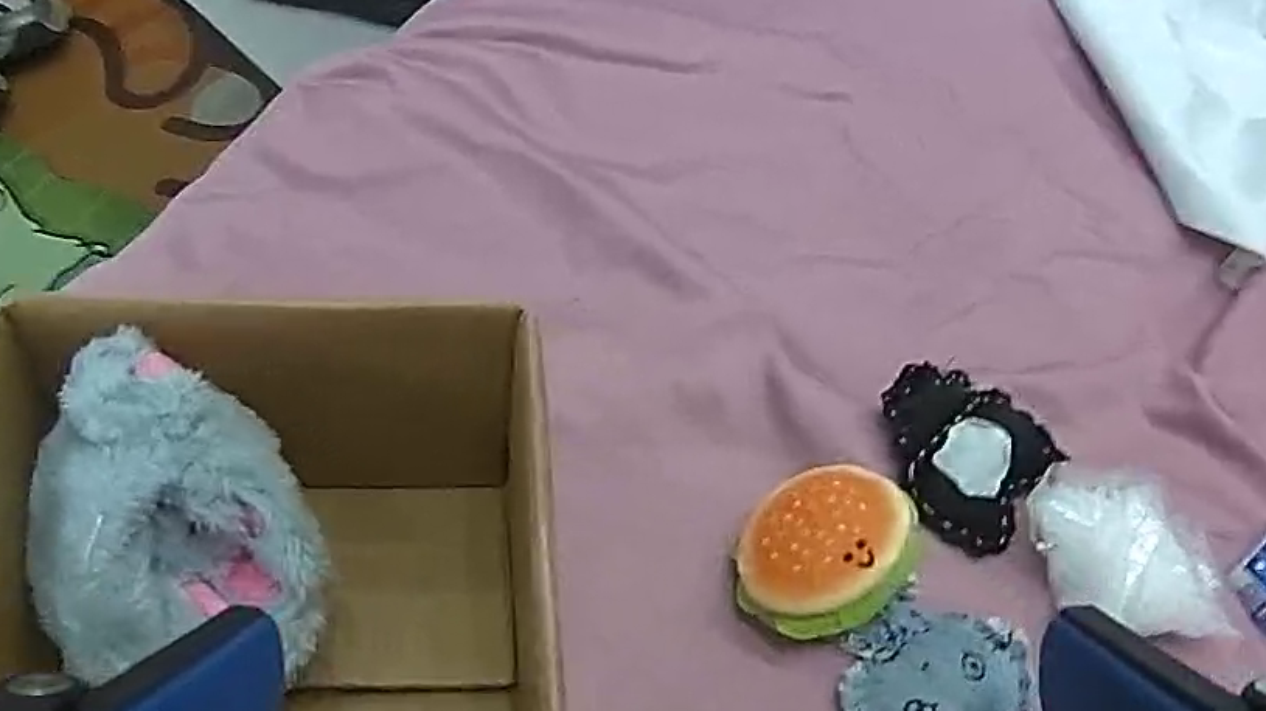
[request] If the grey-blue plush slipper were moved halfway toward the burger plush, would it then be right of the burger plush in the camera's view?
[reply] no
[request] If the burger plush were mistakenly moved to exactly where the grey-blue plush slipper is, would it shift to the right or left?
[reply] left
